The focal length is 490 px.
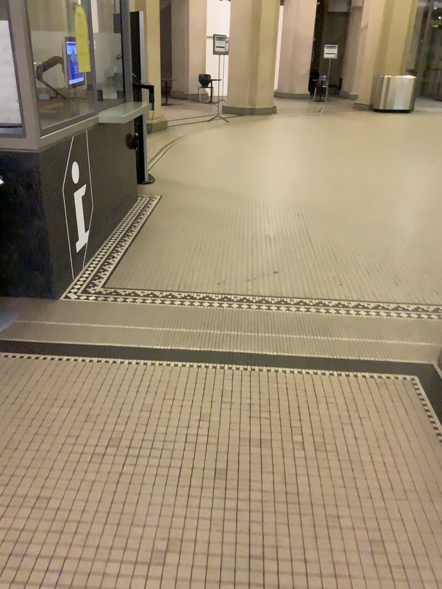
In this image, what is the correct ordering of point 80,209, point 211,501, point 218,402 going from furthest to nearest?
point 80,209, point 218,402, point 211,501

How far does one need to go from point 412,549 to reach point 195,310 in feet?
5.87

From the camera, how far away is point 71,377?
2.39 metres

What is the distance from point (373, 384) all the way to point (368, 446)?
470 mm

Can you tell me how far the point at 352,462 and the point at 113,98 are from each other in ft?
12.6

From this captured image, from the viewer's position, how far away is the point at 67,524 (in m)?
1.64

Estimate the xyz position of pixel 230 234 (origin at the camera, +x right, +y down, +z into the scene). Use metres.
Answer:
(0.09, -0.47, 4.32)

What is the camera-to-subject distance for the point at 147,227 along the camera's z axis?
14.5ft

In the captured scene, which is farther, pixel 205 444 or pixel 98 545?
pixel 205 444

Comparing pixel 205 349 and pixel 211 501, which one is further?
pixel 205 349

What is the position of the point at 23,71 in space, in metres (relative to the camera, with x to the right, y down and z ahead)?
(-1.03, -1.14, 2.56)

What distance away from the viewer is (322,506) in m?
1.75

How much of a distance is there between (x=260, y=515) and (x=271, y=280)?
1984 mm

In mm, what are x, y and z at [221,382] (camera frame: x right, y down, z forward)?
(5, 463, 2408)

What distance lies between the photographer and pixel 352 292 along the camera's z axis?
3.36m

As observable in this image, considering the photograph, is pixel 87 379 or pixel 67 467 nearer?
pixel 67 467

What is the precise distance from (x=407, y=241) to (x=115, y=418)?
319 cm

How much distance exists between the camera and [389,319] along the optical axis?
9.85 ft

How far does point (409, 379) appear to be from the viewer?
248 centimetres

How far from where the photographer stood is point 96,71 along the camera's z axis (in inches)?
181

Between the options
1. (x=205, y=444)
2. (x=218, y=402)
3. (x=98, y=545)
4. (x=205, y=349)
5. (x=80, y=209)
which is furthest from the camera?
(x=80, y=209)

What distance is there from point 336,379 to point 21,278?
2014mm

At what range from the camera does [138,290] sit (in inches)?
129
